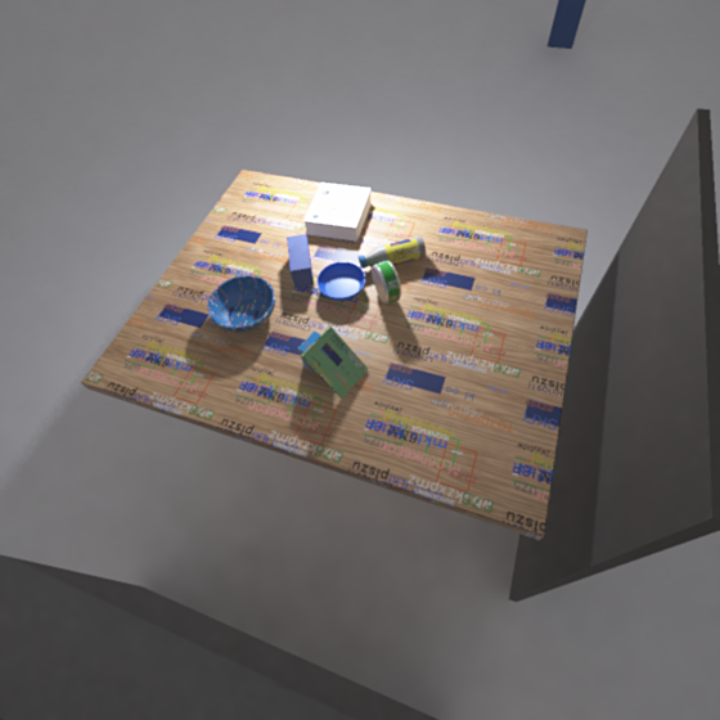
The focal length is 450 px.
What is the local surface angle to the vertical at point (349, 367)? 48°
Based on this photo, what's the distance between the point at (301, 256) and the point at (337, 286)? 10 centimeters
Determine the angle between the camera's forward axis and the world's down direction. 32°
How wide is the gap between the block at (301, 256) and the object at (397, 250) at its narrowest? 11 centimeters
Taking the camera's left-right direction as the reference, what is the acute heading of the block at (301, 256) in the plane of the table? 81°
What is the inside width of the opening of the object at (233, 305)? 13 centimeters
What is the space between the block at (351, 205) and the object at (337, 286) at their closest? 10 centimeters
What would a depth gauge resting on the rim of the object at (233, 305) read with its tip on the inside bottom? 4 centimeters
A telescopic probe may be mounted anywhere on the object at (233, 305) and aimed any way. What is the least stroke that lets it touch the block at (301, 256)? 5 centimeters
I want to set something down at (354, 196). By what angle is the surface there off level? 0°
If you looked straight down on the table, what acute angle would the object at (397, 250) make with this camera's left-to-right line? 16°
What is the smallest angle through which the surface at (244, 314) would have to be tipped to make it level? 0°
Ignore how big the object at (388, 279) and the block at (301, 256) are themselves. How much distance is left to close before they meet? 13 centimeters
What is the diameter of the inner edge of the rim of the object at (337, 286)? 10 centimeters
